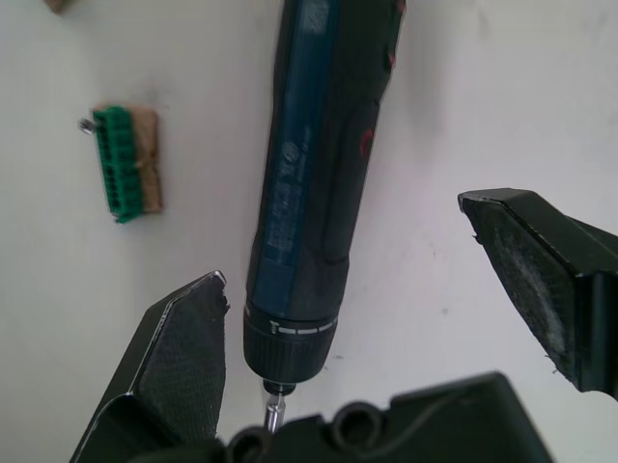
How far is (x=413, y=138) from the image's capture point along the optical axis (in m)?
0.141

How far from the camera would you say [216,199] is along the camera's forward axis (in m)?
0.162

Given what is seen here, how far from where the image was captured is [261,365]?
14.3cm

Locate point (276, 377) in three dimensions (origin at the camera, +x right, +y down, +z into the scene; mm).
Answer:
(-12, 56, 142)

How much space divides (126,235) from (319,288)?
0.328ft

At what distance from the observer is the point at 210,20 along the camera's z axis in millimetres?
140

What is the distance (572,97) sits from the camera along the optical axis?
0.425 ft

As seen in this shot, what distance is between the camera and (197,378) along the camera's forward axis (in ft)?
0.262

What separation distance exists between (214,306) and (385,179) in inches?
3.20

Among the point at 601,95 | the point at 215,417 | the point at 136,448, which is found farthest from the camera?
the point at 601,95

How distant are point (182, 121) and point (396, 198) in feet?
0.303

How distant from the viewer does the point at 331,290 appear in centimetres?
13.4

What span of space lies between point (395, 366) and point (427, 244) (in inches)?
2.29

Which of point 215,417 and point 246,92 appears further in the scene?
point 246,92

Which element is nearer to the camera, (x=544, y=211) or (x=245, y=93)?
(x=544, y=211)

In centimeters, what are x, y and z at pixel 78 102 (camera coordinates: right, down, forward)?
(-9.8, -5.4, 15.9)

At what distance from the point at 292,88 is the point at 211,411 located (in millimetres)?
87

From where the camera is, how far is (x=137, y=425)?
0.064 metres

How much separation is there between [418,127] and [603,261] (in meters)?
0.089

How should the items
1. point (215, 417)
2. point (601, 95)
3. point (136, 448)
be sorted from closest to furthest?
point (136, 448), point (215, 417), point (601, 95)

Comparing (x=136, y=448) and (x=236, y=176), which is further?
(x=236, y=176)

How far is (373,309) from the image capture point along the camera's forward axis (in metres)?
0.163

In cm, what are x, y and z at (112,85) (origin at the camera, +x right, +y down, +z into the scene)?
(-8.1, -6.0, 15.4)
